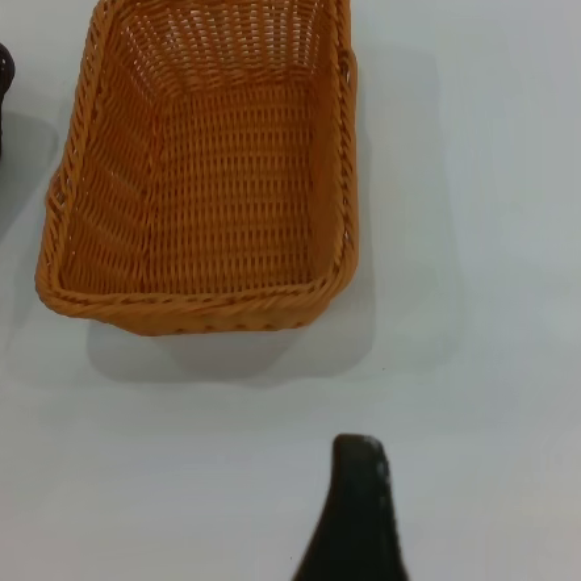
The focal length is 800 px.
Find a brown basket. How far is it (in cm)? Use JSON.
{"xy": [208, 162], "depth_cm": 59.5}
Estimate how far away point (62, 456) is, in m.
0.499
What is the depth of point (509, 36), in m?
0.620
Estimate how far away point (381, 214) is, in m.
0.555
